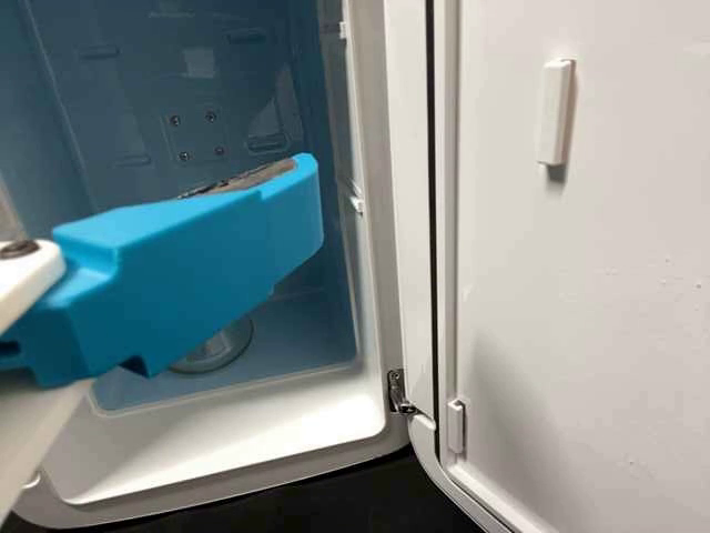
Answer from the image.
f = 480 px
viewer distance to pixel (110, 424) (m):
0.358
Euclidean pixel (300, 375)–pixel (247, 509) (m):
0.102
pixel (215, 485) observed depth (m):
0.315
